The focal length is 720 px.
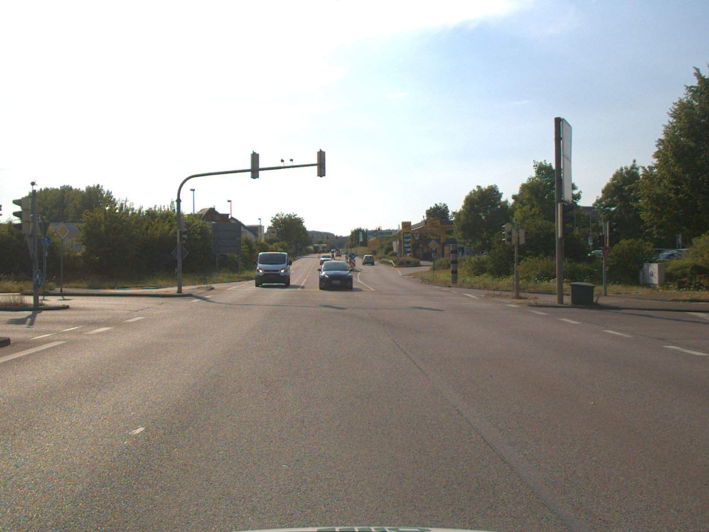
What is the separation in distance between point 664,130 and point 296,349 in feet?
88.3

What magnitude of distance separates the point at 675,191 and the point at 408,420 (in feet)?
93.4

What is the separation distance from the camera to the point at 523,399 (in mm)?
8296

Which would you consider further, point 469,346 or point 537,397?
point 469,346

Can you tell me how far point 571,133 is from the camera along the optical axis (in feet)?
88.4

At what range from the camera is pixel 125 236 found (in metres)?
48.8

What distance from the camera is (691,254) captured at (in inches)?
1611

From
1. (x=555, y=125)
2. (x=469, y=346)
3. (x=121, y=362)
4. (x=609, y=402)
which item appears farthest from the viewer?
(x=555, y=125)

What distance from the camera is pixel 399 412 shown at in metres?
7.44

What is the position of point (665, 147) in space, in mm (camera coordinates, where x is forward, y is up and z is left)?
(30687, 4785, -13192)

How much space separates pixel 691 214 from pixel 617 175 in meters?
25.0

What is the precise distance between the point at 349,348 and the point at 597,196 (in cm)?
4835

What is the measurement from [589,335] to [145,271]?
42450mm

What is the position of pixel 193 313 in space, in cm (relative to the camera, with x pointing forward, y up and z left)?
(2143, -135, 485)

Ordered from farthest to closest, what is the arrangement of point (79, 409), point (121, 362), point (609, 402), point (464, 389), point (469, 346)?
1. point (469, 346)
2. point (121, 362)
3. point (464, 389)
4. point (609, 402)
5. point (79, 409)

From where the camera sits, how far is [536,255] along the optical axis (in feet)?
150

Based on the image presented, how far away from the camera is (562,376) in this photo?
999cm

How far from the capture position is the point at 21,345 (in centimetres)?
1316

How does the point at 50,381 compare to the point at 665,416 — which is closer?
the point at 665,416

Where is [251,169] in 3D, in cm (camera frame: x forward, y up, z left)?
(3377, 435, 487)

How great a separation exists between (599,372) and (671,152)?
23.1 metres

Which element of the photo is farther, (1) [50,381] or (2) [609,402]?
(1) [50,381]

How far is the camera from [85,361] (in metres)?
11.2
